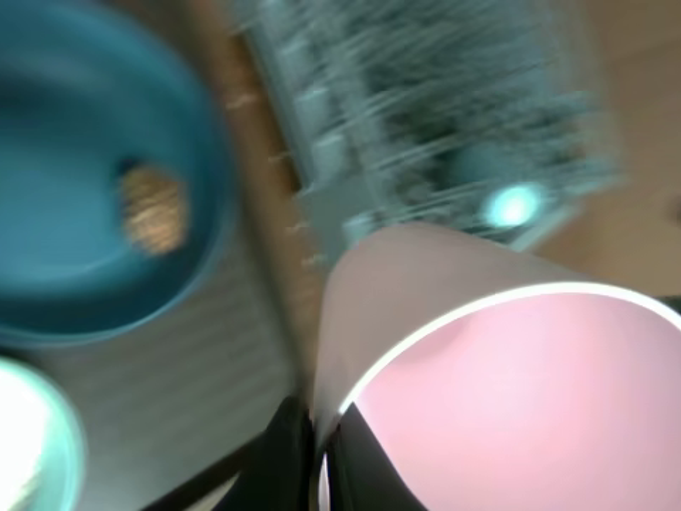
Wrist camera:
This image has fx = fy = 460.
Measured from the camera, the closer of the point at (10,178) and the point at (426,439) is the point at (426,439).
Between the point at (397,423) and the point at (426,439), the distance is 10 millimetres.
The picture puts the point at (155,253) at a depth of 314 millimetres.
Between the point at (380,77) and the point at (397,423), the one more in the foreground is the point at (397,423).
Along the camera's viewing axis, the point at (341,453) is 68 millimetres out.
